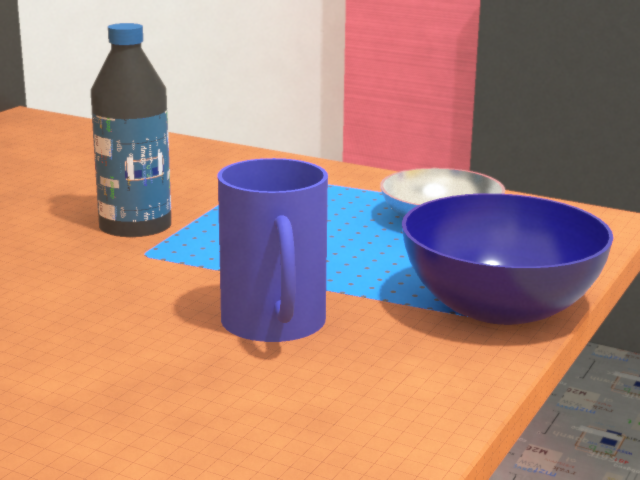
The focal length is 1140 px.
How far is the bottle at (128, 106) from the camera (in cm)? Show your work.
Actual span: about 18.7 cm
Edges: (125, 23), (134, 236)
Apparent span = sqrt((134 - 125)^2 + (236 - 23)^2) = 213 px
Distance = focal length * actual span / apparent span = 1140 * 18.7 / 213 = 100.1 cm
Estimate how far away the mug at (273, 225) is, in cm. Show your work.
Actual span: about 13.8 cm
Edges: (273, 158), (273, 341)
Apparent span = 341 - 158 = 183 px
Distance = focal length * actual span / apparent span = 1140 * 13.8 / 183 = 86.0 cm
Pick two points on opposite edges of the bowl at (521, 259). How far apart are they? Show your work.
Actual span: about 14.3 cm
Edges: (409, 259), (607, 259)
Apparent span = 607 - 409 = 198 px
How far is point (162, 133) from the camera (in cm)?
99.5
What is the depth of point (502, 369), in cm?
78.6
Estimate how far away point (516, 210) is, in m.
0.93
